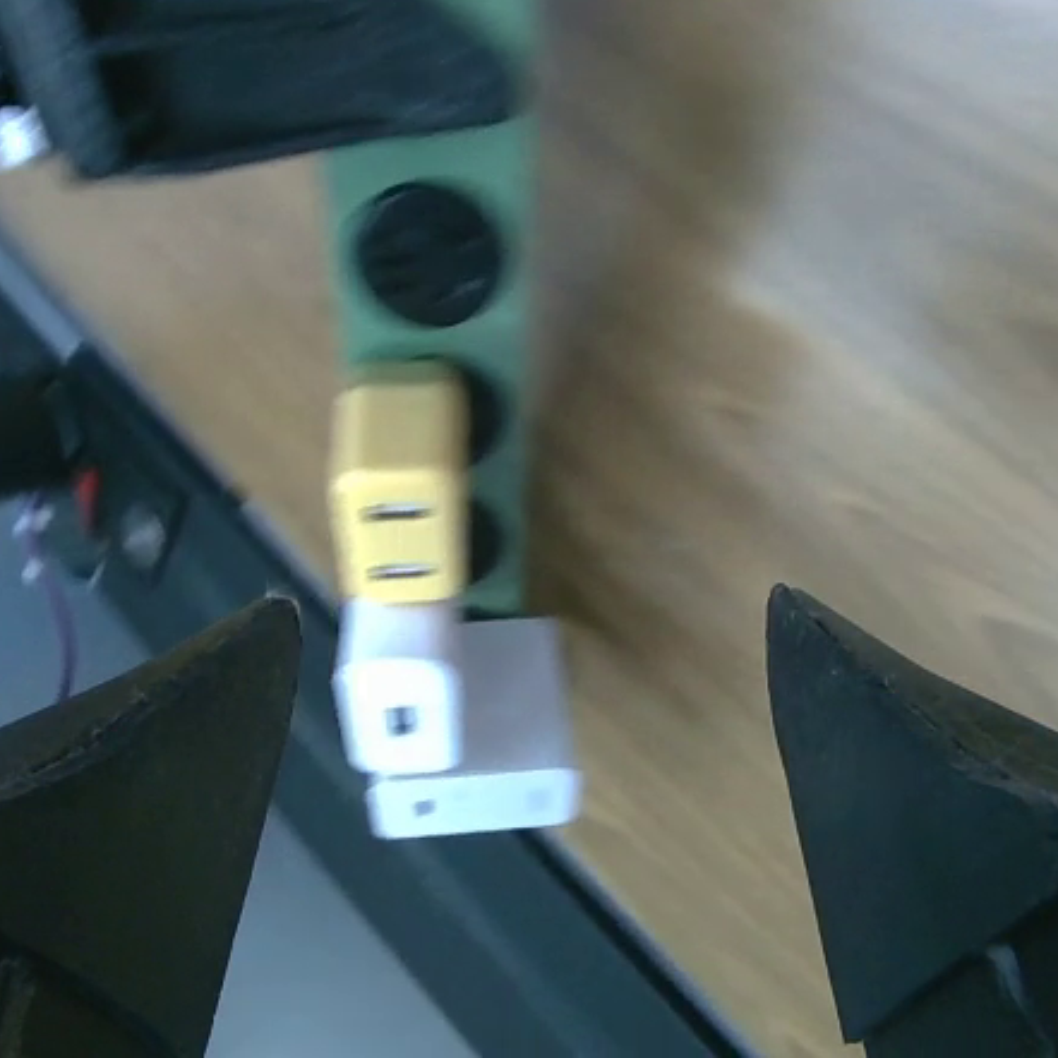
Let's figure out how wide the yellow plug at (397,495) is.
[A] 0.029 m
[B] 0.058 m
A
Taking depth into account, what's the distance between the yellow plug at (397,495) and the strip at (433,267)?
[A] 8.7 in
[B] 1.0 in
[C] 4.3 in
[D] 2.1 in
D
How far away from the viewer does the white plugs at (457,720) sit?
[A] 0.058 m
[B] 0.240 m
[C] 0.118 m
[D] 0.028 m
B
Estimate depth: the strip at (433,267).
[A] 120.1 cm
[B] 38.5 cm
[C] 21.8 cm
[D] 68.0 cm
C
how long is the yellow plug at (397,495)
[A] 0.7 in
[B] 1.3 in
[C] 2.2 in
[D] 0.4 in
C
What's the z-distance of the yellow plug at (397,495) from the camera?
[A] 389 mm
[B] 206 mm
B
